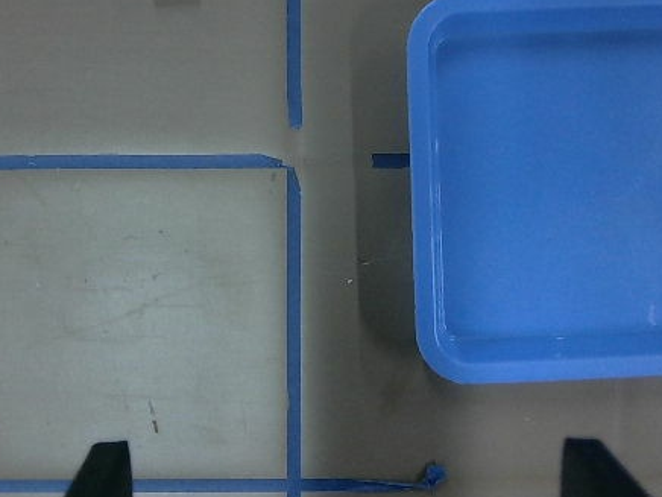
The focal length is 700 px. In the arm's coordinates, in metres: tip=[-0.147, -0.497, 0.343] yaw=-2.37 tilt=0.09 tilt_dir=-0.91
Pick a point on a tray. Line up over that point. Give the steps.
Tray: at (592, 123)
Going straight down, the gripper lands at: (312, 263)
Offset right in the picture ≈ 0.203 m
Offset up in the picture ≈ 0.097 m
Picture right, in the arm's axes = (cos(yaw), sin(yaw)) = (cos(-2.37), sin(-2.37)) = (-0.717, -0.697)
Picture up, in the arm's axes = (-sin(yaw), cos(yaw)) = (0.697, -0.717)
Move = offset right · picture right + offset up · picture up = 0.203 · (-0.717, -0.697) + 0.097 · (0.697, -0.717) = (-0.078, -0.211) m
Target = tip + move = (-0.147, -0.497) + (-0.078, -0.211) = (-0.225, -0.708) m
Length of the move = √((-0.078)² + (-0.211)²) = 0.225 m
Lined up before the move (within 0.02 m)? 0.225 ≥ 0.02, so no
